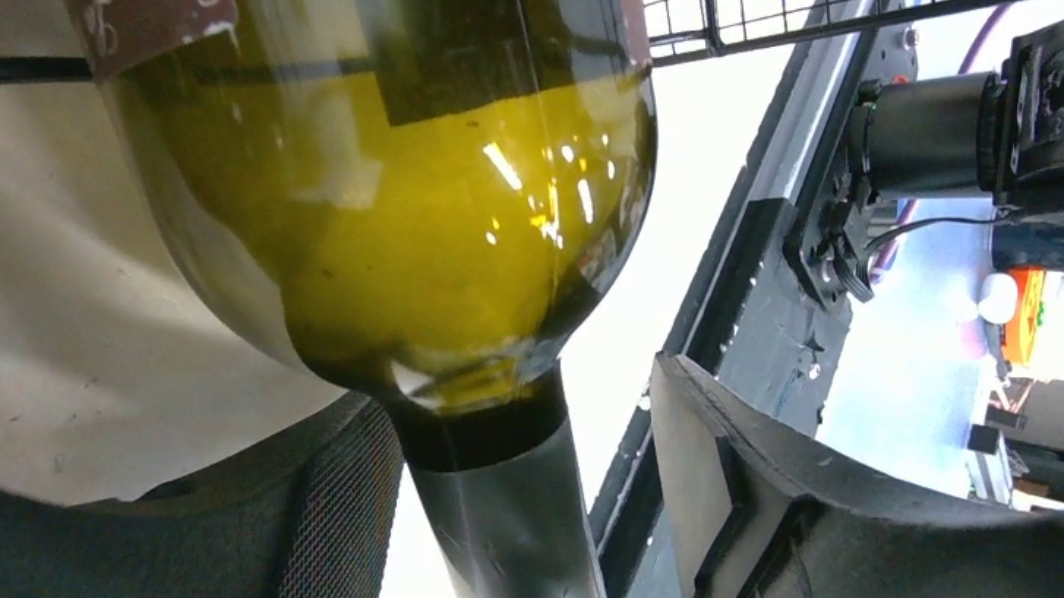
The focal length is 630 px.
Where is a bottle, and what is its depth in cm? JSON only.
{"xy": [379, 95], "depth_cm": 6.7}
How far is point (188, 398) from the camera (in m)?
0.124
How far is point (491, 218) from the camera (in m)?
0.076
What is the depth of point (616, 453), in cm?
23.8
